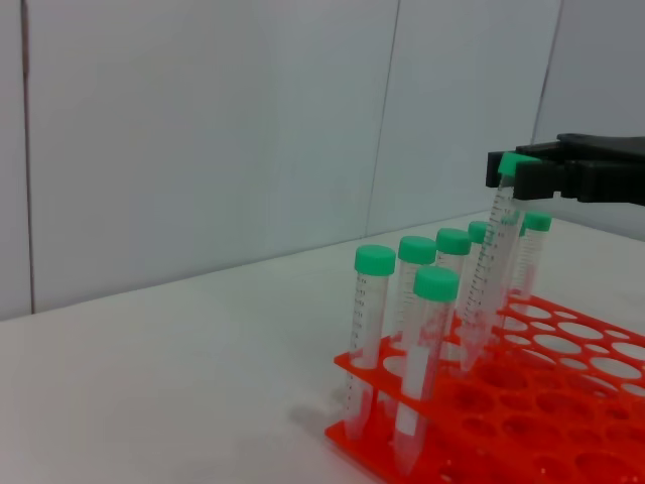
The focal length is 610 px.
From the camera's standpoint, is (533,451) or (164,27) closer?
(533,451)

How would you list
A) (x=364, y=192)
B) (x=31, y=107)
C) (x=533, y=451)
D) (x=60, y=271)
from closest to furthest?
(x=533, y=451) < (x=31, y=107) < (x=60, y=271) < (x=364, y=192)

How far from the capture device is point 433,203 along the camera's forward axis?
2.745 ft

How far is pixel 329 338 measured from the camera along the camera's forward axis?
0.49 m

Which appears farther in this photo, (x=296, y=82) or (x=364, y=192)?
(x=364, y=192)

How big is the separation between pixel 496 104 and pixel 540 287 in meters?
0.32

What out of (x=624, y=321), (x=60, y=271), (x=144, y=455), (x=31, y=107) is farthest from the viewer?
(x=624, y=321)

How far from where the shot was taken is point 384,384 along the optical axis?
326 millimetres

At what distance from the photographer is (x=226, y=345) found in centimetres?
46.1

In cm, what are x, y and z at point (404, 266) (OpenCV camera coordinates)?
(5.0, 1.3, 34.7)

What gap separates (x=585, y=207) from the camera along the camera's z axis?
3.089ft

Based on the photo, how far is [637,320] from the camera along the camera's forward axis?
60.1 cm

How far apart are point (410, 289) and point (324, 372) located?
0.12m

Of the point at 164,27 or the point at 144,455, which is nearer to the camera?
the point at 144,455

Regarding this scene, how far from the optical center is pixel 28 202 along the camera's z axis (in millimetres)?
459

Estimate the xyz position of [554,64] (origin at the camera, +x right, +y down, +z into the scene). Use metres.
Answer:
(0.358, -0.271, 0.930)

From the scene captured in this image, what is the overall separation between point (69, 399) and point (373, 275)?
0.20 meters

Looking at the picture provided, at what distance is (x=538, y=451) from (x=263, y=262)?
388 millimetres

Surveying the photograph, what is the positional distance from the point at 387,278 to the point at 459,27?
1.730ft

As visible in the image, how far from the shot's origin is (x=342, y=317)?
53.0cm

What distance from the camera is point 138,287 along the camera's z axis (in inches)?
21.58

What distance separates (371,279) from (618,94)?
2.378ft

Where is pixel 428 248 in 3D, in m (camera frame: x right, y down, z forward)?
(0.063, 0.002, 0.340)
